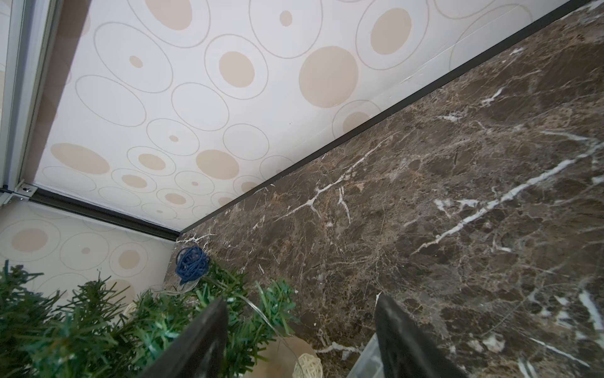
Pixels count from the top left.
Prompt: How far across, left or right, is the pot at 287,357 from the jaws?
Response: 2 centimeters to the left

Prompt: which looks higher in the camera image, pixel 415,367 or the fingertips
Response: the fingertips

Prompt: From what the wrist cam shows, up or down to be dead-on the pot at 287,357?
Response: down

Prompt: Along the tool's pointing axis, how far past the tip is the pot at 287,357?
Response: 8 centimeters

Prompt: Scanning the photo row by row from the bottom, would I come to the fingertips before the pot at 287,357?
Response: no

